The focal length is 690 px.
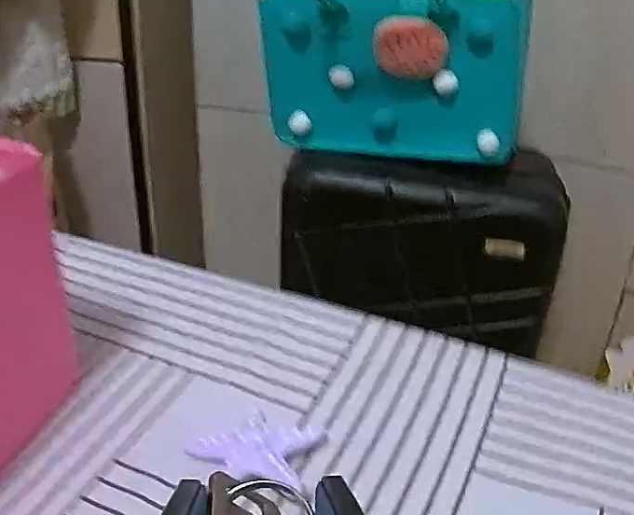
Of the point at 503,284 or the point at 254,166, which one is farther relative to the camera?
the point at 254,166

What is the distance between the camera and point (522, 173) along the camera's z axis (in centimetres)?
84.3

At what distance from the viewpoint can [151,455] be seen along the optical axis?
258mm

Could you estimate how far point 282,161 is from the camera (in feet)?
3.55

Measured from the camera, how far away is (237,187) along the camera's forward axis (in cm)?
112.7

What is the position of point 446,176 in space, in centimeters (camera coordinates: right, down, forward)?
(15.7, -9.9, 83.1)

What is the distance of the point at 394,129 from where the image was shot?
82.9cm

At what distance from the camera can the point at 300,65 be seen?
0.82 m

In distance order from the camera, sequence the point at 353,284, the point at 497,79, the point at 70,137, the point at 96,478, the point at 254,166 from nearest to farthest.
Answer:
the point at 96,478 < the point at 497,79 < the point at 353,284 < the point at 254,166 < the point at 70,137

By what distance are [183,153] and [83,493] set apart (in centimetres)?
102.9

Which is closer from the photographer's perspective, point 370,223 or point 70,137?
point 370,223

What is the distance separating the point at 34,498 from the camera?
23.5 cm

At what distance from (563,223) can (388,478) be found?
619 millimetres

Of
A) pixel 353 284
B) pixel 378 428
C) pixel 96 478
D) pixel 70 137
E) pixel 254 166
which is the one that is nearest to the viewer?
pixel 96 478

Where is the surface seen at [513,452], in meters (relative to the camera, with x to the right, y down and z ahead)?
(0.082, 0.078, 0.270)

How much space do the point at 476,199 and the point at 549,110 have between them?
0.797 feet

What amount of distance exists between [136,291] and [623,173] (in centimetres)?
81.5

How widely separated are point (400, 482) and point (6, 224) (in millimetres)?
172

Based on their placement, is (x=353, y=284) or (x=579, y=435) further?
(x=353, y=284)

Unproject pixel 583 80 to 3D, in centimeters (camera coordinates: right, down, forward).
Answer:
(37.2, -25.2, 90.1)

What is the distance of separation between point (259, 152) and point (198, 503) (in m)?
0.99

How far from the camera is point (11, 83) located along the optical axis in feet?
3.79

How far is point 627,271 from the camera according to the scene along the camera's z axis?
1.01 meters
